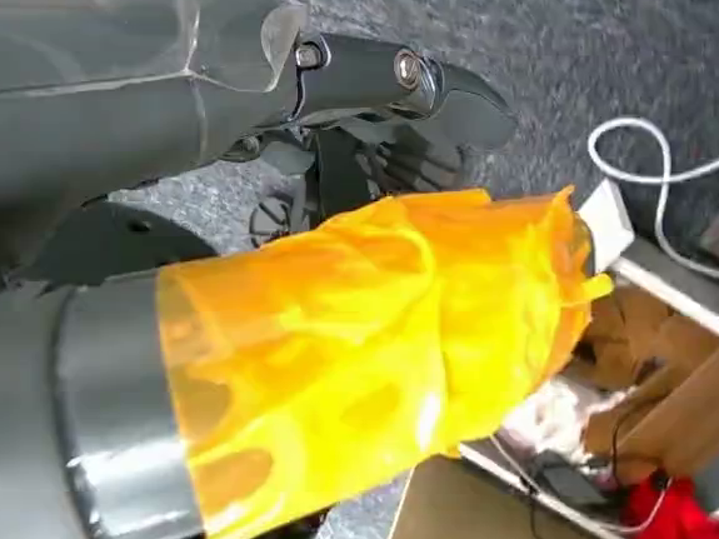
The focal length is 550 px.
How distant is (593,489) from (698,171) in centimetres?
35.5

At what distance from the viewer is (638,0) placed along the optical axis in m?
0.466

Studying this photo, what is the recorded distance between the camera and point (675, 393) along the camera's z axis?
1.748ft

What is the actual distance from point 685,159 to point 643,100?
0.231 ft

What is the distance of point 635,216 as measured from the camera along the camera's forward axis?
1.780ft

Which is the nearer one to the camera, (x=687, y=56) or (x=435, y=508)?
(x=687, y=56)

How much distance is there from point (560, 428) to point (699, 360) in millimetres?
153

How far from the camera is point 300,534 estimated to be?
0.371 metres

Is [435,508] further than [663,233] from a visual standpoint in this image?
Yes

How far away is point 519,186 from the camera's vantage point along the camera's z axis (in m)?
0.574

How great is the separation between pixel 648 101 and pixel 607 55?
0.058 m

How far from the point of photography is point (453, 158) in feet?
1.868

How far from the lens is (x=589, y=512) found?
2.010 ft

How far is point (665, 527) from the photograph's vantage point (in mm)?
599

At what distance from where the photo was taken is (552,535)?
75.4 centimetres

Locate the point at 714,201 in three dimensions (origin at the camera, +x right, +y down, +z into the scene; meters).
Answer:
(0.343, -0.065, 0.516)

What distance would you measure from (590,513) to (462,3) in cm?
56.7

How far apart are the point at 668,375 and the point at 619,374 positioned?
5.8 cm

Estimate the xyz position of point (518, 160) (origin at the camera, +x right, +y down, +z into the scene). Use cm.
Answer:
(16.5, -11.3, 56.1)

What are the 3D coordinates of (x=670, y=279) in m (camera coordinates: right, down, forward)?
(0.279, 0.009, 0.479)
